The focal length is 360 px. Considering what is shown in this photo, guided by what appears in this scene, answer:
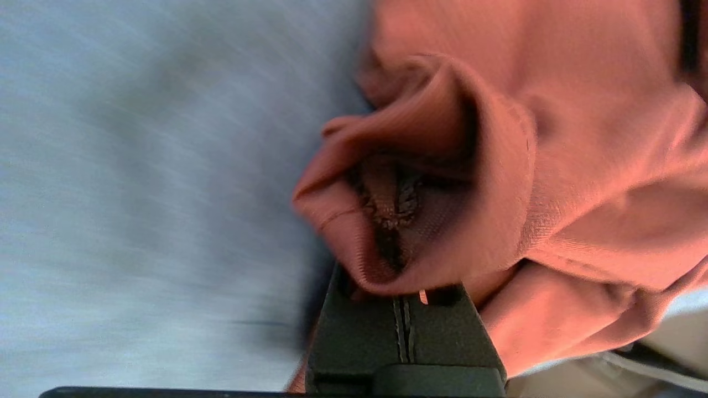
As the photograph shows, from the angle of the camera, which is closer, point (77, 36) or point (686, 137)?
point (77, 36)

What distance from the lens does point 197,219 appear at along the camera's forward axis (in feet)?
0.41

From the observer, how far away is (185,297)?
0.450 feet

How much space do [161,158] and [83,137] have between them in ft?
0.07

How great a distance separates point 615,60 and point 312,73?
5.30 inches

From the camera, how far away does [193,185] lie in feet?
0.40

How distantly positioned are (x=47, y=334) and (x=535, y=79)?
20.2cm

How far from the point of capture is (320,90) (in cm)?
12.6

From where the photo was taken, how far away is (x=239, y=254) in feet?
0.46

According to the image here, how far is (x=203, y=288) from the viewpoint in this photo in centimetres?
13.9

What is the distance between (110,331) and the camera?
129 mm

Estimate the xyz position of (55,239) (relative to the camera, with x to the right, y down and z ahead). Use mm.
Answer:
(-90, 11, 108)

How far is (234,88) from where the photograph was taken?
0.382 feet

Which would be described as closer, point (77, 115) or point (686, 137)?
point (77, 115)

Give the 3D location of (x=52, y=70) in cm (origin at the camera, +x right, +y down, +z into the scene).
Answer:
(-7.9, -3.5, 9.3)

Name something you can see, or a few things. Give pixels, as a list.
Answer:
- shorts [552, 166]

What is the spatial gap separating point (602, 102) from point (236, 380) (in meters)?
0.21
